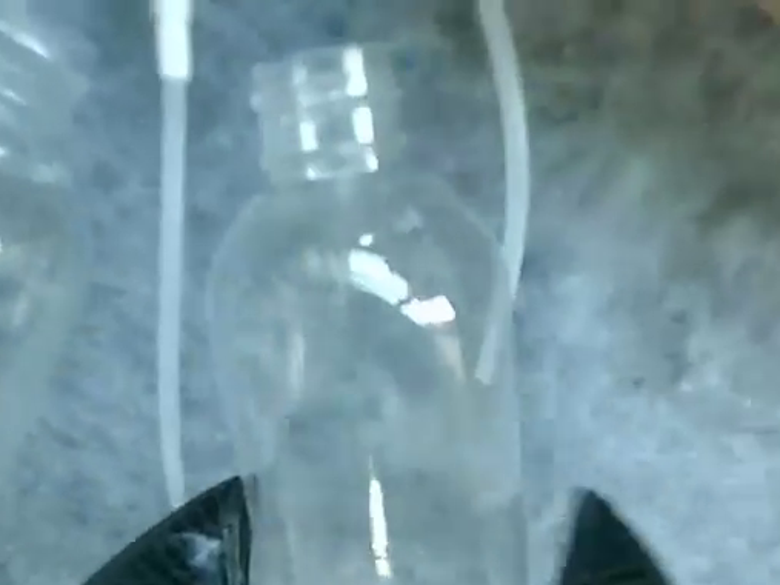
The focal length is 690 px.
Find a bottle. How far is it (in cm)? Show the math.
Pixel: (357, 277)
Edges: (225, 406), (513, 383)
Apparent size = sqrt((513 - 225)**2 + (406 - 383)**2) = 289 px
Physical size ~ 5.0 cm
Depth = focal length * physical size / apparent size = 690 * 5.0 / 289 = 11.9 cm
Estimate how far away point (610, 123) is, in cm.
10.6
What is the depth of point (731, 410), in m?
0.121
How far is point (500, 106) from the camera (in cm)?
10.6
